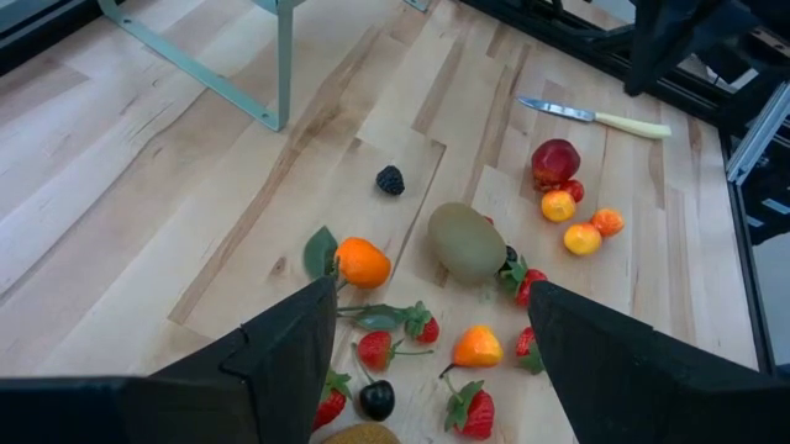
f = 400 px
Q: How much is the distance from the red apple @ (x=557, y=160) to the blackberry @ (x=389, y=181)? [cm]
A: 18 cm.
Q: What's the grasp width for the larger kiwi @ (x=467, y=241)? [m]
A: 0.07 m.
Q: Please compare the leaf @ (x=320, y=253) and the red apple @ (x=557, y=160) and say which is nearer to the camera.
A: The leaf.
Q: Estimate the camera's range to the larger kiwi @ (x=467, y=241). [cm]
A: 32 cm.
